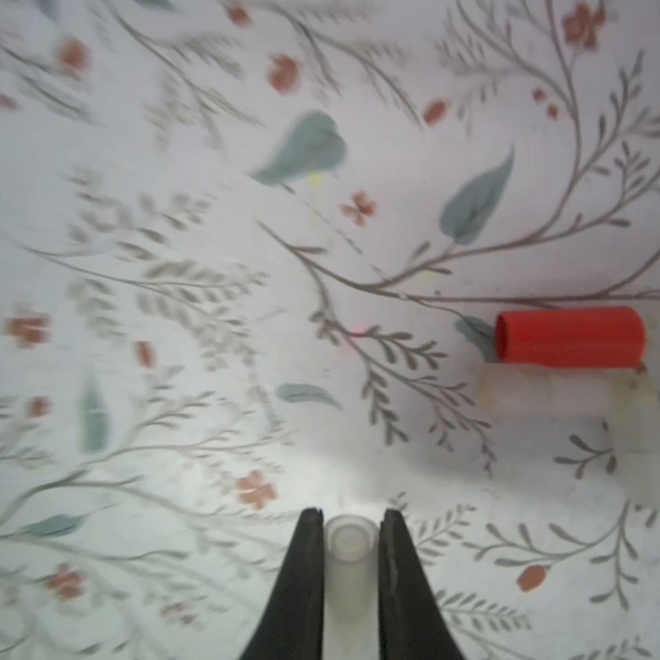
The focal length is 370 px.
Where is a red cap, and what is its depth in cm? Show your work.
Pixel: (593, 337)
Edges: (569, 309), (571, 367)
Size in pixels = sqrt((571 - 569)**2 + (367 - 309)**2) = 58 px
True size ~ 1.6 cm
Depth = focal length * true size / size in pixels = 370 * 1.6 / 58 = 10.2 cm
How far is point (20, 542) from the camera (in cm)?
14.8
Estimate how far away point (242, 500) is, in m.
0.137
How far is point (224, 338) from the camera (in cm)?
13.4
